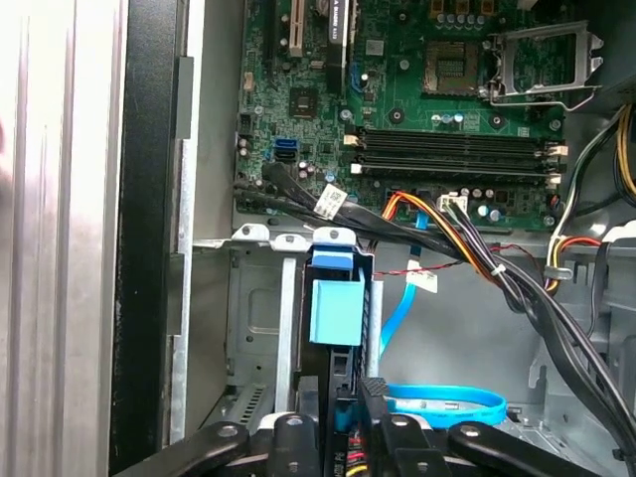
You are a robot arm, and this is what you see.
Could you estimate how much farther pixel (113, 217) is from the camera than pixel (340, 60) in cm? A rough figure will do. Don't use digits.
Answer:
Nine centimetres.
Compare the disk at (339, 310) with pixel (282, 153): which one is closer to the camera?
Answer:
The disk at (339, 310).
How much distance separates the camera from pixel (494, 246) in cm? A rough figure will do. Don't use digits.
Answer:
Thirty centimetres.
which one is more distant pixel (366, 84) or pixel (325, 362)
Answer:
Pixel (366, 84).
